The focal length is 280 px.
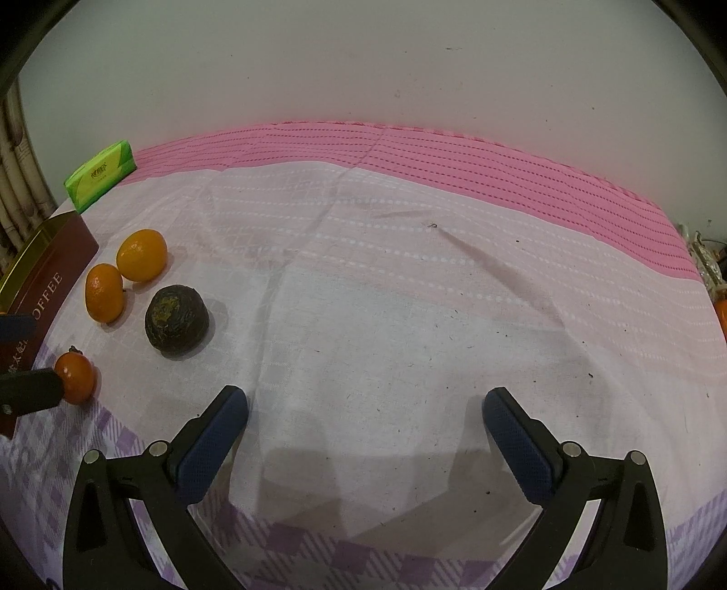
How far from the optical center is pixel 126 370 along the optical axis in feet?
0.37

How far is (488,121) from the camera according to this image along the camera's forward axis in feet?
0.87

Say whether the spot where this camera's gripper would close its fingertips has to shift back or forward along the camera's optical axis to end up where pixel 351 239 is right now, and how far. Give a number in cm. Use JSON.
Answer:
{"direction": "forward", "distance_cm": 3.3}

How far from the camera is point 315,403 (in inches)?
4.22

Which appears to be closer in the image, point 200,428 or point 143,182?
point 200,428

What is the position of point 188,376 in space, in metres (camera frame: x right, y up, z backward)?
(-0.086, -0.033, -0.115)

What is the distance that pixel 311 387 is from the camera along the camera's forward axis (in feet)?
0.36

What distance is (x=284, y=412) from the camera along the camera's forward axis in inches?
4.06

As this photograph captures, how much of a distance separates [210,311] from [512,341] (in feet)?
0.52

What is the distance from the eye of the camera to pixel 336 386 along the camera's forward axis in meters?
0.11

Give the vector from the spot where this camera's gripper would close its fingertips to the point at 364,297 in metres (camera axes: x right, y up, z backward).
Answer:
(-0.001, 0.042, -0.009)

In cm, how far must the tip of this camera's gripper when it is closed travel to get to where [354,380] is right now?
1.7

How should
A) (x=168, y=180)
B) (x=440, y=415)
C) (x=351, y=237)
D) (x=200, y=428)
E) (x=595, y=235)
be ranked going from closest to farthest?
(x=200, y=428), (x=440, y=415), (x=351, y=237), (x=595, y=235), (x=168, y=180)

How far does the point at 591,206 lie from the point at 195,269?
0.37m

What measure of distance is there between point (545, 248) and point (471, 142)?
0.18 metres

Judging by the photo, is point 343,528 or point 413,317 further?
point 413,317

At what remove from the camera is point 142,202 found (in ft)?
0.74

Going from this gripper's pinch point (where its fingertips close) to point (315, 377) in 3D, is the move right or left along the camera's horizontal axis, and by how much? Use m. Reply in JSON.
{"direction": "left", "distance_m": 0.022}

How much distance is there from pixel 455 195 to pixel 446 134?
0.488 feet

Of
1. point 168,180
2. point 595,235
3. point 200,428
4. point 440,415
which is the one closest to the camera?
point 200,428

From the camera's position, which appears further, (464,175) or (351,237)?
(464,175)

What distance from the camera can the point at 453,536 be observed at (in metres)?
0.08

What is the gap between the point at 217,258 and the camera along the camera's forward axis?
16.1cm

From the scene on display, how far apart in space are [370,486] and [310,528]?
29mm

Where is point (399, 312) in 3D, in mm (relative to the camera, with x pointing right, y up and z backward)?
(17, -2, -134)

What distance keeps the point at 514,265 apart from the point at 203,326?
0.17m

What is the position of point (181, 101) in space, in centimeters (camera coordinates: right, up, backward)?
(-30.8, 34.9, -29.7)
